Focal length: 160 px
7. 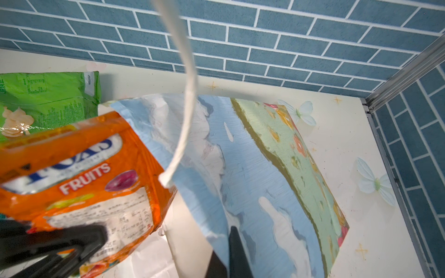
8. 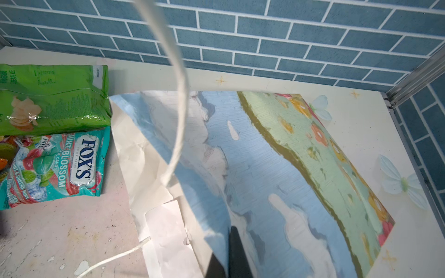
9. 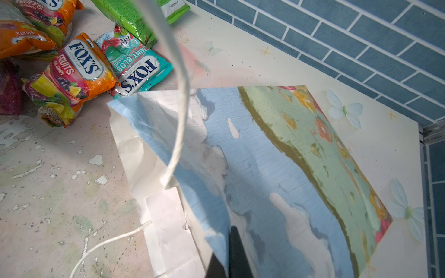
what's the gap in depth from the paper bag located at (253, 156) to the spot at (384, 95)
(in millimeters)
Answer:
287
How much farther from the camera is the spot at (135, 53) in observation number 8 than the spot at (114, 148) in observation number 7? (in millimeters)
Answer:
348
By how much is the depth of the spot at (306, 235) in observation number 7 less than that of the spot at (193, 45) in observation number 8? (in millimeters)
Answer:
274
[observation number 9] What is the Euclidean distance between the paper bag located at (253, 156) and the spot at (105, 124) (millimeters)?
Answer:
293
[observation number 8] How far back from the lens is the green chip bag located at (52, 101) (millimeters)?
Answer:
292
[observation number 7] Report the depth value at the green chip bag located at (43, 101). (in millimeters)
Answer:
298
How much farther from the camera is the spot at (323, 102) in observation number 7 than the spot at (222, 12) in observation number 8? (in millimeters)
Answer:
121
